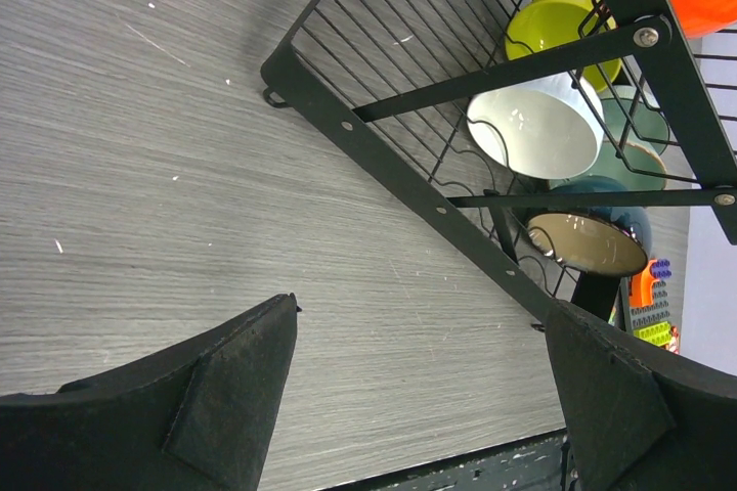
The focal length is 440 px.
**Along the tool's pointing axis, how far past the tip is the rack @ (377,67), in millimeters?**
around 261 millimeters

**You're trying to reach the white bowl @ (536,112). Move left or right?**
right

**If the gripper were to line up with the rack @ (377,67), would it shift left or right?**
left

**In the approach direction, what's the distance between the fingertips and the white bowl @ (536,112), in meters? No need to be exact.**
around 0.26 meters

